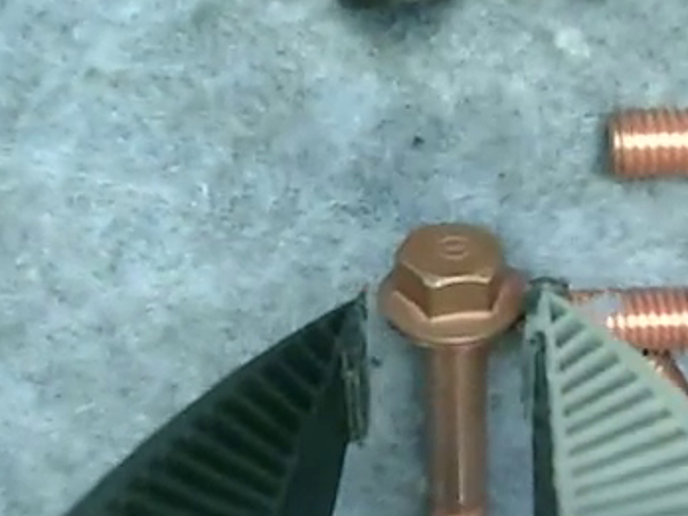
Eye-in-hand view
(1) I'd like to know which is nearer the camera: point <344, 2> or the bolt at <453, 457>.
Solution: point <344, 2>
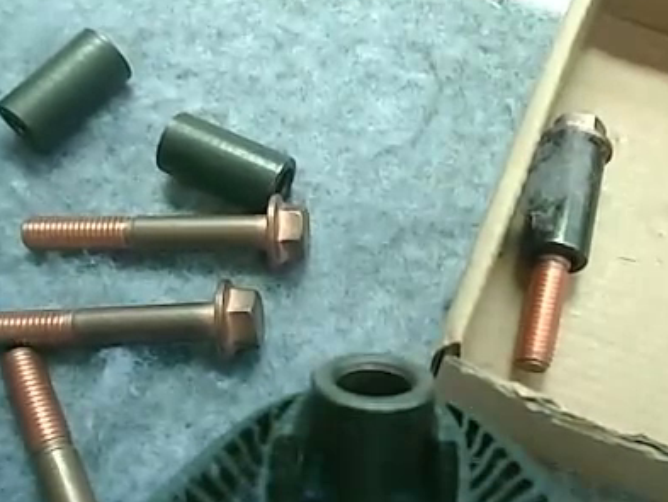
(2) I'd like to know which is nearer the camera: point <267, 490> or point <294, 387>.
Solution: point <267, 490>
